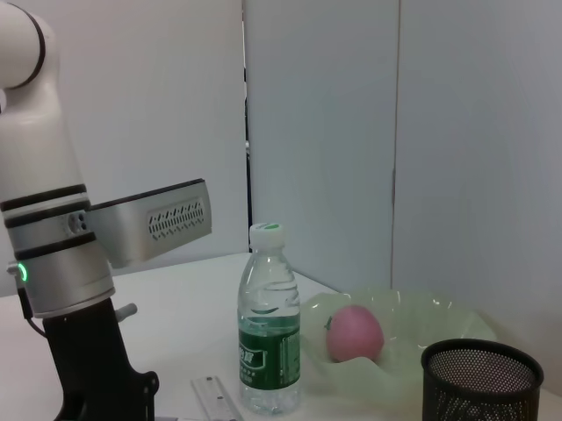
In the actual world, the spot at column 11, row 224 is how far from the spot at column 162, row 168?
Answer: 59.9 cm.
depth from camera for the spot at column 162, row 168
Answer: 94.6 cm.
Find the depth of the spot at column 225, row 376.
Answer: 58.4 cm.
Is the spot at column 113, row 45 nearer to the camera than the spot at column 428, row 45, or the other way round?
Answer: The spot at column 428, row 45.
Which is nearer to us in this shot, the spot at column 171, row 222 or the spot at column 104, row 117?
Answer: The spot at column 171, row 222.
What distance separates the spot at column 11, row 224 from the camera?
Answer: 35.4 cm.
